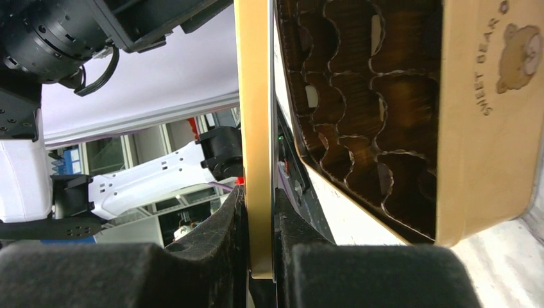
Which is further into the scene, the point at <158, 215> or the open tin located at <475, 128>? point at <158, 215>
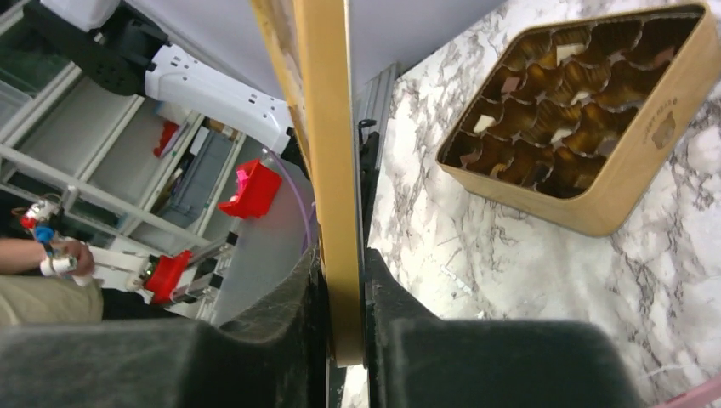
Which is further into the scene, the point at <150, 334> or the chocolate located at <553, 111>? chocolate located at <553, 111>
